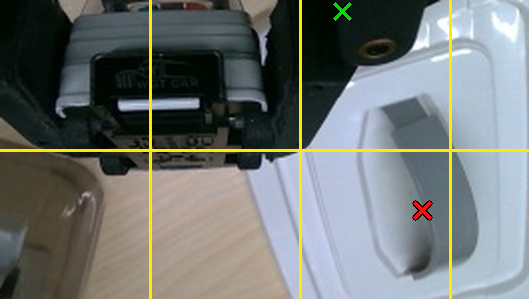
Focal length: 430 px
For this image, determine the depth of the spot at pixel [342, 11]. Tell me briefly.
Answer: About 6.3 cm from the camera.
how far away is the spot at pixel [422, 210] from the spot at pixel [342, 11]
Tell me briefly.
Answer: About 23.4 cm apart.
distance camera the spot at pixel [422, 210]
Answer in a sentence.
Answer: It's 27.5 cm away.
